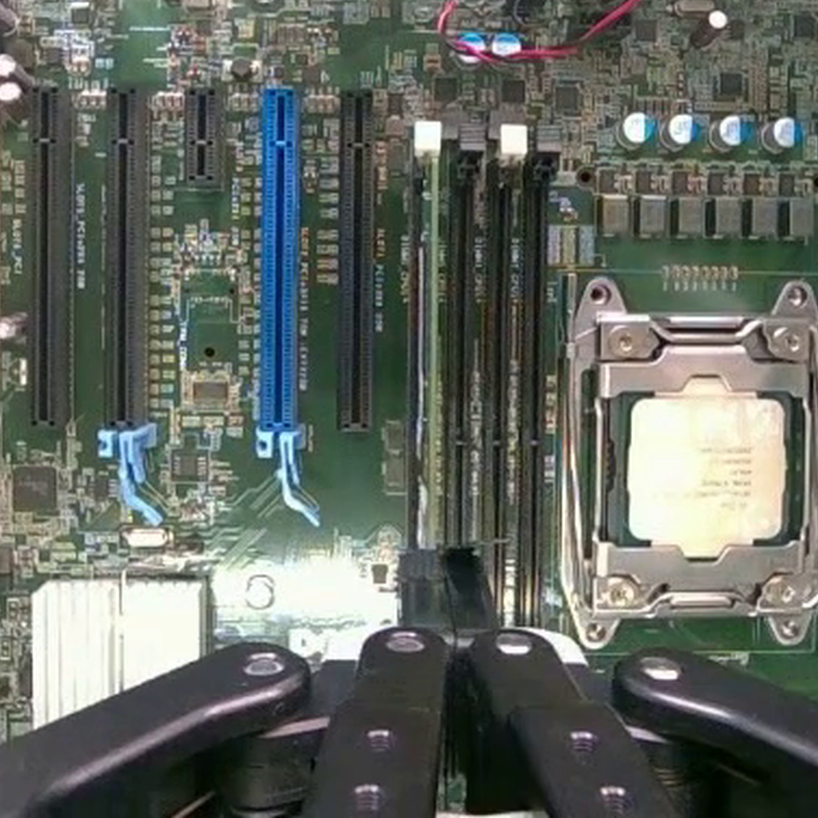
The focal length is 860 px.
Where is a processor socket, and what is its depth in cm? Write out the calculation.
Position in the image: (706, 461)
Endpoints: (700, 315), (700, 615)
Apparent size = 615 − 315 = 300 px
Real size ≈ 8.3 cm
Distance = focal length × real size / apparent size = 860 × 8.3 / 300 = 23.8 cm
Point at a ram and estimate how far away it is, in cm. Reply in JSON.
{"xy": [437, 363], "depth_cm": 23.2}
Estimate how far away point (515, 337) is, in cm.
23.5
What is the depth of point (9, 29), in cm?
22.8
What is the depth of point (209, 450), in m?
0.234
